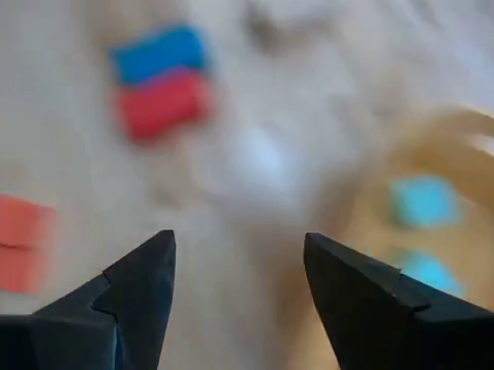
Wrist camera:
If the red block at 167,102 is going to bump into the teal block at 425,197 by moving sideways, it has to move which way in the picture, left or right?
Right
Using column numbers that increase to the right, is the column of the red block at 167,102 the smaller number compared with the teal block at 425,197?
Yes
